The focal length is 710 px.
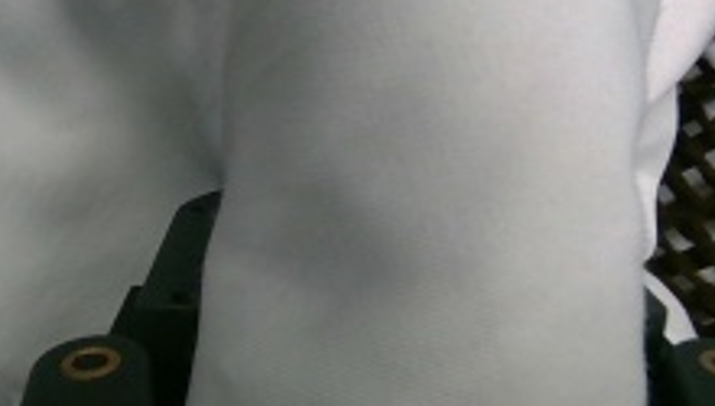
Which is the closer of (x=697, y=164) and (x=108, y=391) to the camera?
(x=108, y=391)

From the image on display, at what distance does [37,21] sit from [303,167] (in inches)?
2.85

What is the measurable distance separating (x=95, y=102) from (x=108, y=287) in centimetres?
3.5

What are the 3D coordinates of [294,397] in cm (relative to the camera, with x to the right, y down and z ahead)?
(-0.6, 1.9, 6.8)

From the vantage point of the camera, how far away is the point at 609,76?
0.231ft

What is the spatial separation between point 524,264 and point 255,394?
0.029 metres

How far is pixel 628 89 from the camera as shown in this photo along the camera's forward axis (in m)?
0.072

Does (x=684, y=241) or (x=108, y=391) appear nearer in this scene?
(x=108, y=391)

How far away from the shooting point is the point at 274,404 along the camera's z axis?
0.068m

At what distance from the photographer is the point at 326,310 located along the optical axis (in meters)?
0.069

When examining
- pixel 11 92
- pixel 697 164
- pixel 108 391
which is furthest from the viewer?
pixel 697 164

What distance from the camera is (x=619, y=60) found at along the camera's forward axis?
7.2 centimetres

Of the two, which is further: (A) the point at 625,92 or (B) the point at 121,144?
(B) the point at 121,144

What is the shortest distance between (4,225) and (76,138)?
0.067ft

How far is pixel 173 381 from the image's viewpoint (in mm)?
79

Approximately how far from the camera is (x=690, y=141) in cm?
18.8

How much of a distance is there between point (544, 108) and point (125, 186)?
0.086m

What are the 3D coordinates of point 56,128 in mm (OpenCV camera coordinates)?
(-54, -13, 123)

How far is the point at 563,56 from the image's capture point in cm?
6.9

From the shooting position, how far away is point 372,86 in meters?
0.070

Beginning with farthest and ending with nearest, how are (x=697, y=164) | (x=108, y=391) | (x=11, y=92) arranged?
(x=697, y=164) > (x=11, y=92) > (x=108, y=391)

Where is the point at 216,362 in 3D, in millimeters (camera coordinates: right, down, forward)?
(-15, 17, 73)
